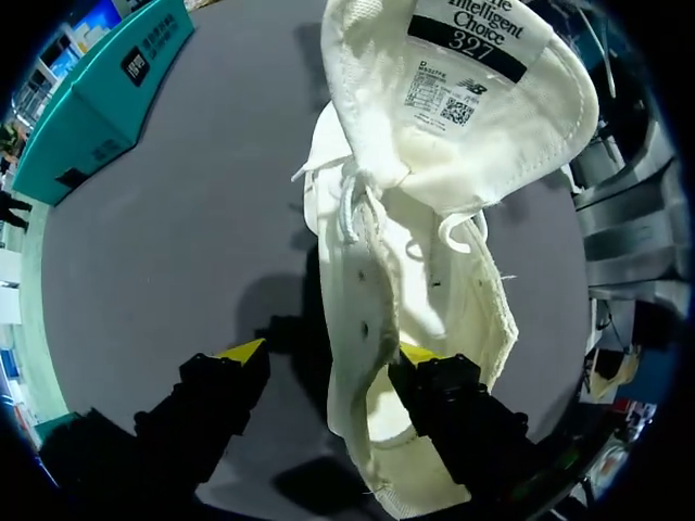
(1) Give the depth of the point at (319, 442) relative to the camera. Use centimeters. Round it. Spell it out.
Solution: Fifteen centimetres.
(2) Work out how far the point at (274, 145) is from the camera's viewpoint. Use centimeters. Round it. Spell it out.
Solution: Nineteen centimetres.
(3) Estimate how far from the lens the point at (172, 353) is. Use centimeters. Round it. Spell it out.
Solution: Sixteen centimetres.
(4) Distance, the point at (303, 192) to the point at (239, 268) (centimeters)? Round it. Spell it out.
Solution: Eight centimetres.
